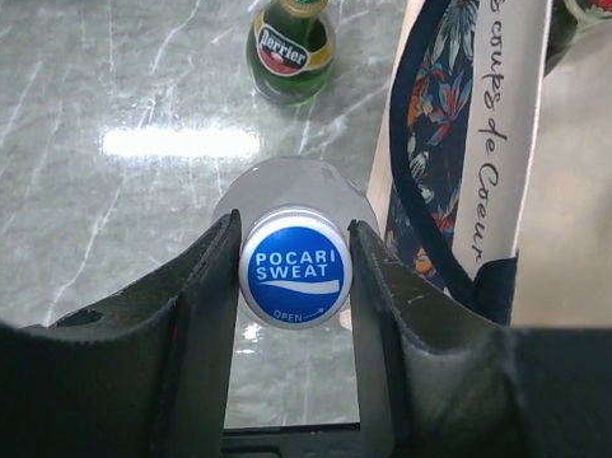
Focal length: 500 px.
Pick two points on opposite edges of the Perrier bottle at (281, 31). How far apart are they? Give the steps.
Real size ≈ 5.7 cm
Opposite edges: (250, 31), (332, 31)
Size in pixels = 332 - 250 = 82 px
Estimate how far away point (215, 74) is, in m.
0.442
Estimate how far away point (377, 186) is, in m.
0.446
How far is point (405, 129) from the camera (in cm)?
38.9
